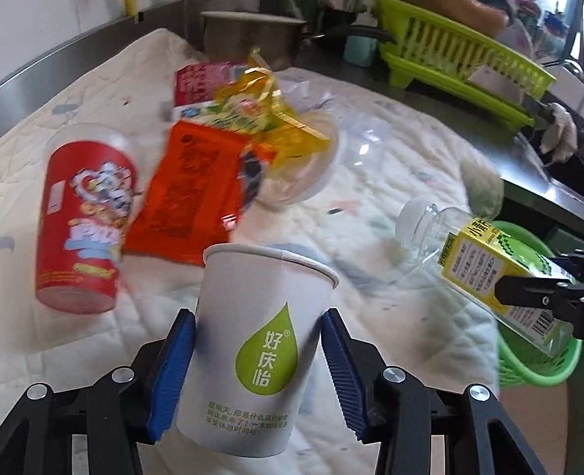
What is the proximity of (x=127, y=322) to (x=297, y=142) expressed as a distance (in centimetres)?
18.3

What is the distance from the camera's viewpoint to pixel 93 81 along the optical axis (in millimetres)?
316

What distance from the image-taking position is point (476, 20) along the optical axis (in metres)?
0.373

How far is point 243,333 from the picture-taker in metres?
0.099

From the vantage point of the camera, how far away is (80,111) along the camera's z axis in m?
0.303

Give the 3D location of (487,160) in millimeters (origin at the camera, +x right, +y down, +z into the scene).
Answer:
(307, -118, 392)

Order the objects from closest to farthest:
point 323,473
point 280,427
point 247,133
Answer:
point 280,427, point 323,473, point 247,133

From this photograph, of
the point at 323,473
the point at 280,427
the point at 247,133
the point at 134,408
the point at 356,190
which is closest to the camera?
the point at 134,408

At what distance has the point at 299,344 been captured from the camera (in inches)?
4.07

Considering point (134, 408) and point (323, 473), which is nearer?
point (134, 408)

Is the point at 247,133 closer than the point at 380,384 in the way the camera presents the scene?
No

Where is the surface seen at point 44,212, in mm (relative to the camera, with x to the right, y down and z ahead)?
(-153, -16, 143)

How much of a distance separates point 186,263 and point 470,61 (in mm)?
601

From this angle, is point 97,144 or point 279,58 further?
point 279,58

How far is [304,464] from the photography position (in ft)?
0.450

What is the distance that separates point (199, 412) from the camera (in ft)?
0.302

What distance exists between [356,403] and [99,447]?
0.207 feet

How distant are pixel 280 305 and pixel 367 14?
660 millimetres

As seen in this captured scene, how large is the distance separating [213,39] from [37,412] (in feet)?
1.721

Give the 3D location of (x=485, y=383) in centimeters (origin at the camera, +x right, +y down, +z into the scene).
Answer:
(15.1, 10.9, 17.9)

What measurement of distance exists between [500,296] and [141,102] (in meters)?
0.455

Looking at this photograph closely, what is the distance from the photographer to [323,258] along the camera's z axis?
0.756 ft

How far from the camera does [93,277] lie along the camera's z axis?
0.468ft
